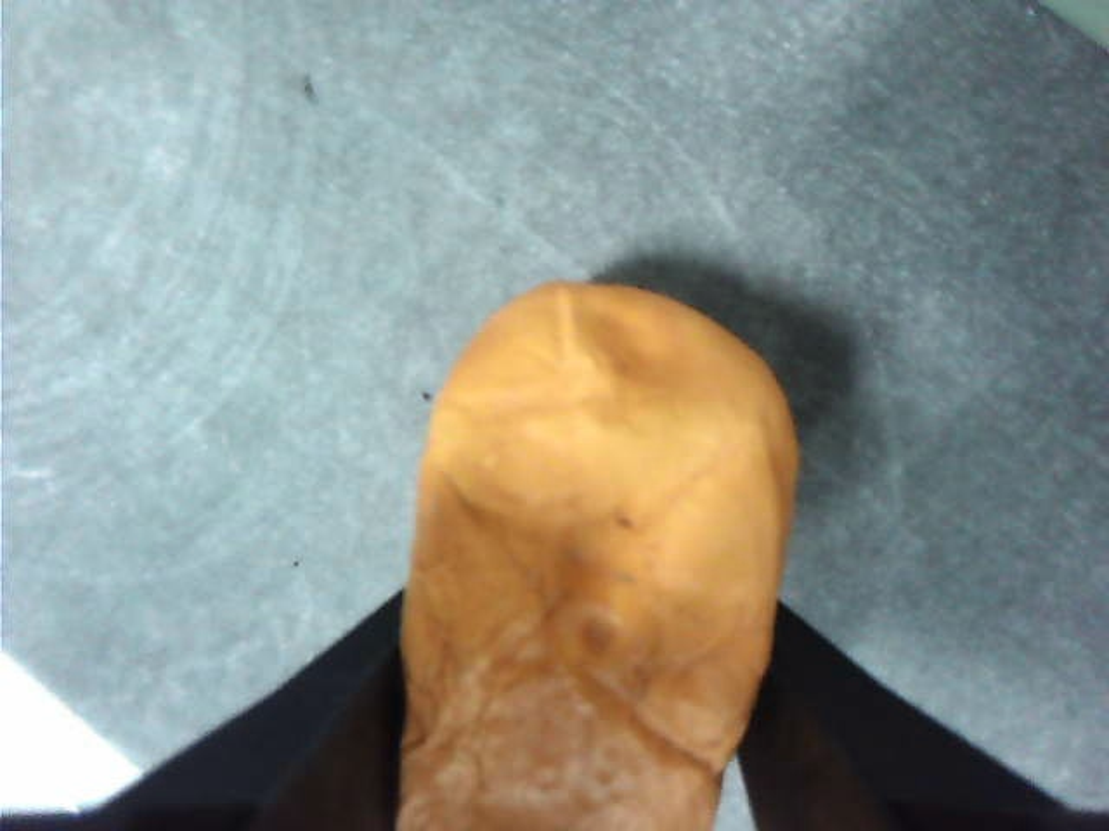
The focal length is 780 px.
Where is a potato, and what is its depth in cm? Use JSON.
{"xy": [610, 468], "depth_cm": 8.6}
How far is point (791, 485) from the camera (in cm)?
9.1
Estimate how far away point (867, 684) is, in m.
0.087
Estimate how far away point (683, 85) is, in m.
0.121
